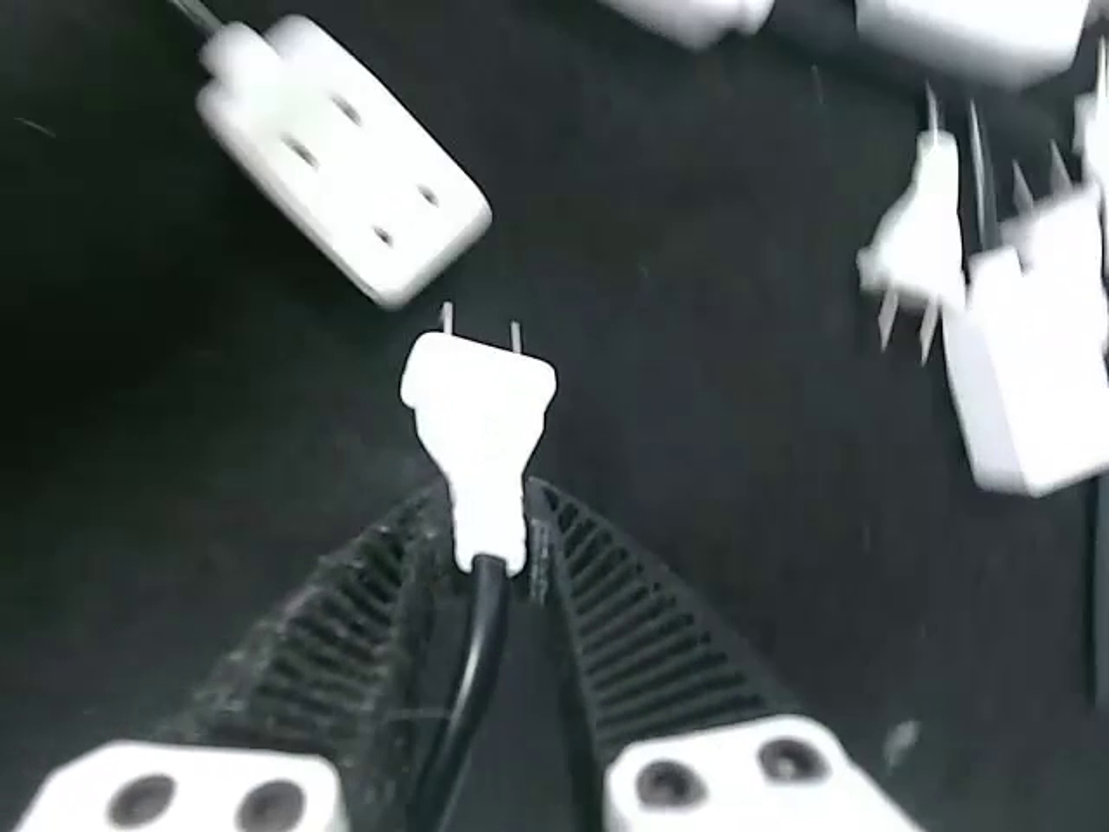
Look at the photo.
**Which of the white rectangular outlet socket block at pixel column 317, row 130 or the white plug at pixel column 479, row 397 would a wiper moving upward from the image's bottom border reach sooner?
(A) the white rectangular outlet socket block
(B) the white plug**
(B)

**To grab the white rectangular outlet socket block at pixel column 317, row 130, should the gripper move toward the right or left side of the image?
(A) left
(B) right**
(A)

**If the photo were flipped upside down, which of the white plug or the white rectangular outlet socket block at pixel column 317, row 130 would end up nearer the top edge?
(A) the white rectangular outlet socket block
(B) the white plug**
(B)

